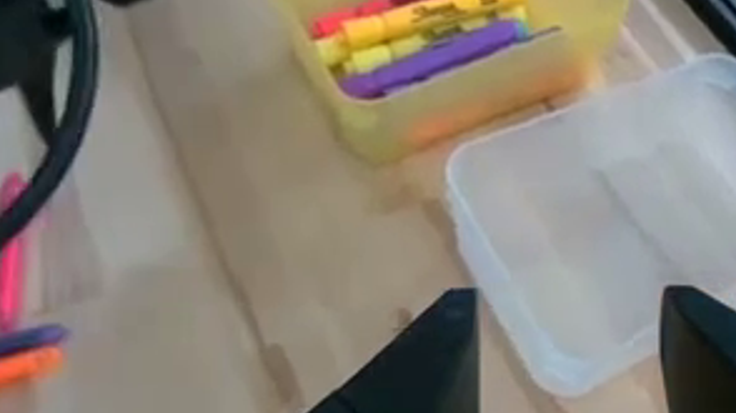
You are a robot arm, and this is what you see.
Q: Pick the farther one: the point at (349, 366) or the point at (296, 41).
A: the point at (296, 41)
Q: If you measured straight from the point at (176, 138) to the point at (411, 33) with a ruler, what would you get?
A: 0.150 metres
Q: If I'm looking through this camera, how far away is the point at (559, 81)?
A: 0.489 metres
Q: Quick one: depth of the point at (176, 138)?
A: 0.493 metres
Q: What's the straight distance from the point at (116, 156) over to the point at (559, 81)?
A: 0.260 metres
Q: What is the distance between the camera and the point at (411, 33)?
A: 0.498 metres
